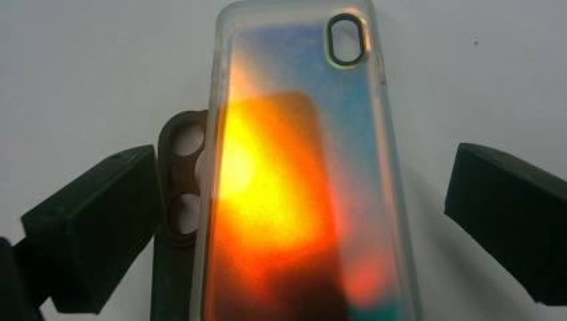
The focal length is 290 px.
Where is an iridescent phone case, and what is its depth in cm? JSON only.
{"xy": [301, 201], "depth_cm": 11.7}
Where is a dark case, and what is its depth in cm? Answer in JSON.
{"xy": [175, 221], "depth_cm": 12.6}
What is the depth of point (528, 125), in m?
0.12
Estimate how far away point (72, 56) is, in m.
0.20
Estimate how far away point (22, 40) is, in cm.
21.6
